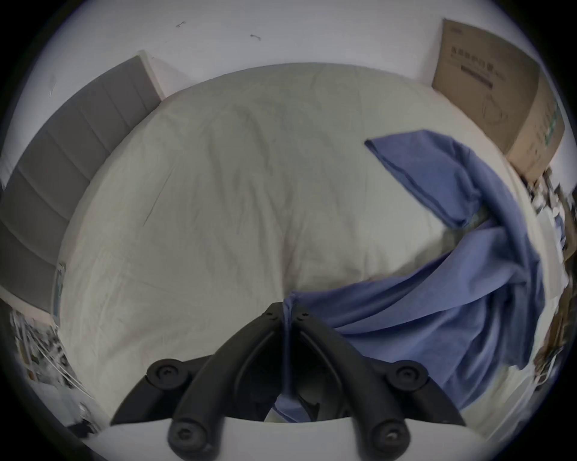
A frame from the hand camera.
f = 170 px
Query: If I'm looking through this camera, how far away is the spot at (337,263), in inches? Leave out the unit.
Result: 5.0
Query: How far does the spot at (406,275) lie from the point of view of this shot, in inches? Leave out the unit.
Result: 4.6
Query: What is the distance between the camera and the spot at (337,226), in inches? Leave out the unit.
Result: 5.5
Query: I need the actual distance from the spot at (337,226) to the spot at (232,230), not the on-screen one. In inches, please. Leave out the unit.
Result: 3.6
